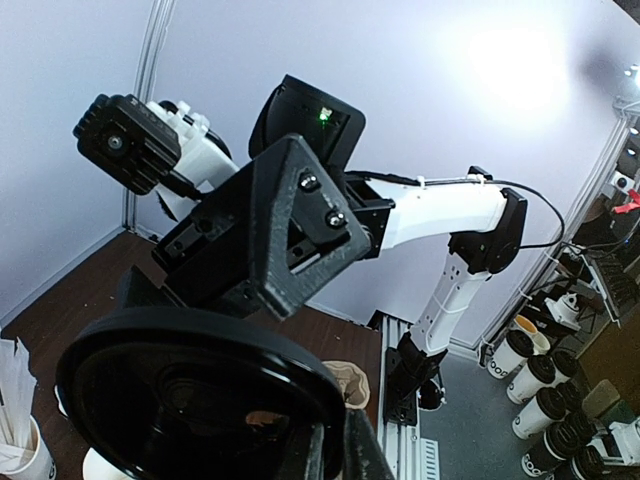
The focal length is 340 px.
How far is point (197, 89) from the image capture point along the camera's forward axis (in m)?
0.65

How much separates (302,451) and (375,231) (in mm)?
239

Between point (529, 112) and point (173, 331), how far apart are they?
728 mm

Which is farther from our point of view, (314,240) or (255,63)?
(255,63)

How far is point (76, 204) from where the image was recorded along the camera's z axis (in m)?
0.58

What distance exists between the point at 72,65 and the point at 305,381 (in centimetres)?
67.7

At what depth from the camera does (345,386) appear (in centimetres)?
60.3

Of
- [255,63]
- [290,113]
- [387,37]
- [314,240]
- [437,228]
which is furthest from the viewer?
[255,63]

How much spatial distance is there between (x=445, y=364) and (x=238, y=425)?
2.535 ft

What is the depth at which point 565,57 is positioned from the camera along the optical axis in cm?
49.3

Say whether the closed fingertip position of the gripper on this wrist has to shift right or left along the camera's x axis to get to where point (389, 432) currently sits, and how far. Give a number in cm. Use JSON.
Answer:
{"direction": "right", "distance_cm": 11.0}

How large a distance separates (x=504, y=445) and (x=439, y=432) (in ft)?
0.57

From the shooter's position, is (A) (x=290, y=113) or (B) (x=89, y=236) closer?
(A) (x=290, y=113)

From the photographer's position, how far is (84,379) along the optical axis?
64 millimetres

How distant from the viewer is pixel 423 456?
51.9 centimetres

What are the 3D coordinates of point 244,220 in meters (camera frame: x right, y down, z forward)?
(-0.043, -0.015, 0.166)

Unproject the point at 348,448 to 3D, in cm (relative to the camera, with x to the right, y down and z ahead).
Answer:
(0.5, 4.8, 7.2)

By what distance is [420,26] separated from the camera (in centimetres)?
52.8

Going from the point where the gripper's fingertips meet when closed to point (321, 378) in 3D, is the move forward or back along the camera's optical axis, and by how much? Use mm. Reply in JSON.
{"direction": "back", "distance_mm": 20}

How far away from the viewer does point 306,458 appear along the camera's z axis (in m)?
0.07

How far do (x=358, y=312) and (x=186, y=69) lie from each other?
2.371 feet

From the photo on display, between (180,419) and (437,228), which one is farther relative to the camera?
(437,228)

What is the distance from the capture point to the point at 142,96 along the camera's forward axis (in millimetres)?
646

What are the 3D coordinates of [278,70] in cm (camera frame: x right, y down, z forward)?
(-10.2, -36.2, 60.9)

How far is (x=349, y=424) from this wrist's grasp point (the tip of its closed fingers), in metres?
0.01

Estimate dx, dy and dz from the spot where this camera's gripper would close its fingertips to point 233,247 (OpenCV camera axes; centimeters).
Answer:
(-5.1, -5.4, 7.9)

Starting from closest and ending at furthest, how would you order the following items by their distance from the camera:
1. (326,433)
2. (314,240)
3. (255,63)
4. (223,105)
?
1. (326,433)
2. (314,240)
3. (255,63)
4. (223,105)
